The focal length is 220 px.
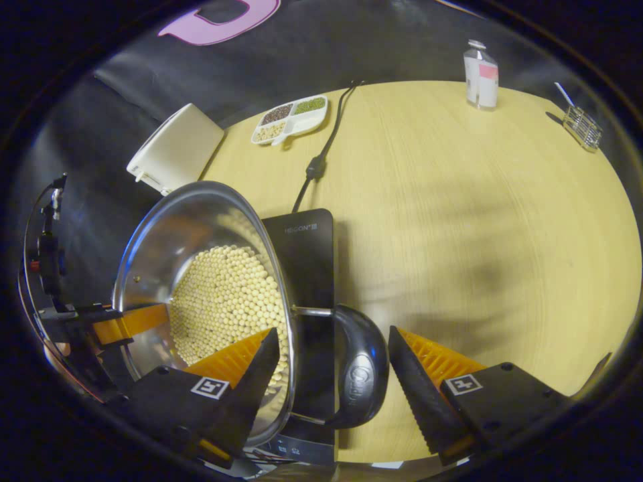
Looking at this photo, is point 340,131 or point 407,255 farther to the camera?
point 340,131

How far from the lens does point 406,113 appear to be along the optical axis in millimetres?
301

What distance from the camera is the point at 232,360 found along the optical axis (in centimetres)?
9.5

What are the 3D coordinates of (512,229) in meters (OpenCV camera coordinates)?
(0.221, -0.017, 0.178)

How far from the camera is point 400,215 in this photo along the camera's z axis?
0.239 m

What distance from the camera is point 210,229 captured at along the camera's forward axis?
223 mm

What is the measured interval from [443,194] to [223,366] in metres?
0.282

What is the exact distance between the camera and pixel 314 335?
16.8 cm

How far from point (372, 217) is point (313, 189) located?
100 mm

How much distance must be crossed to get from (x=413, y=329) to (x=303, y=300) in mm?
116

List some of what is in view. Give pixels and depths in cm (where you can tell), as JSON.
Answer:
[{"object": "black induction cooktop", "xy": [304, 254], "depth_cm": 20.3}, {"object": "round wooden desk", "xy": [471, 201], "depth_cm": 21.1}, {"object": "small bottle", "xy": [481, 71]}, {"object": "wire basket", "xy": [582, 125]}]

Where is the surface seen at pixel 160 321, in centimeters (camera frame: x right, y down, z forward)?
(-22.4, 12.3, 21.5)

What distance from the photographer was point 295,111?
38.0cm

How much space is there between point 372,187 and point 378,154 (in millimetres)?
70

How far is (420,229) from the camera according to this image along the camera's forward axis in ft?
0.732

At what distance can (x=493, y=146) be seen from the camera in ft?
0.722

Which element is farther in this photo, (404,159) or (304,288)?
(404,159)

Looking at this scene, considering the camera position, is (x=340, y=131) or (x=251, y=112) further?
(x=251, y=112)
